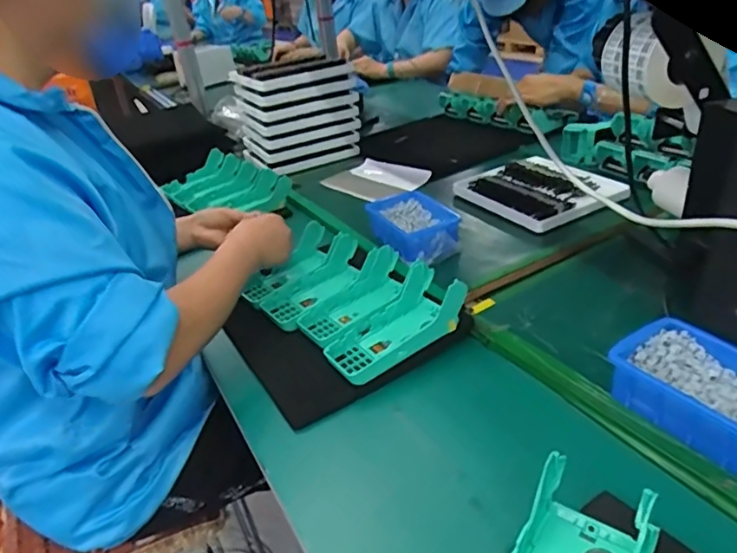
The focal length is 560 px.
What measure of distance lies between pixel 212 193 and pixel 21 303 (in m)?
0.688

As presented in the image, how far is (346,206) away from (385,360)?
60.7 centimetres

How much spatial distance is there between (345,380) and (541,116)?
3.036 ft

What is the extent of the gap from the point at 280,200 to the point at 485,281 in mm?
506

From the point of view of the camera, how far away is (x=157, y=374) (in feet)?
1.783

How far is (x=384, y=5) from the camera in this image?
2.101 meters

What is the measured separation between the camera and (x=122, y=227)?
2.048ft

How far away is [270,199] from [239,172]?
0.165m

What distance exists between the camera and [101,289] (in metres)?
0.526

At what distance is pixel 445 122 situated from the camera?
4.345 ft

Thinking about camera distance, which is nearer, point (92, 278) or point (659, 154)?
point (92, 278)

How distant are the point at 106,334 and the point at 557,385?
0.448m

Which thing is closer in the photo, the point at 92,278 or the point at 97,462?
the point at 92,278

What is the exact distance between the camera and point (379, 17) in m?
2.148

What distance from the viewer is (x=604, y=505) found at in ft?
1.505

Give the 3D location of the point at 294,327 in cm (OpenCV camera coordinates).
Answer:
(-9.7, 6.6, 72.7)

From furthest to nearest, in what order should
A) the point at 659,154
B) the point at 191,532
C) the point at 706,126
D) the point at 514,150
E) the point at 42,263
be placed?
the point at 514,150, the point at 659,154, the point at 191,532, the point at 706,126, the point at 42,263

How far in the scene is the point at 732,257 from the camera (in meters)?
0.486

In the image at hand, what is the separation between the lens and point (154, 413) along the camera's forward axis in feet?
2.205

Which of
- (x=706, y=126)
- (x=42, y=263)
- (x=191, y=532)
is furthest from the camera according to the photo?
(x=191, y=532)

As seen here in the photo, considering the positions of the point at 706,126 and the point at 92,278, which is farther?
the point at 706,126

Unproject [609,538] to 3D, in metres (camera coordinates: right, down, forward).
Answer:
(0.185, 0.201, 0.425)

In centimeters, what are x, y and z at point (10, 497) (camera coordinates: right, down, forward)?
(-42.1, 25.9, 65.3)
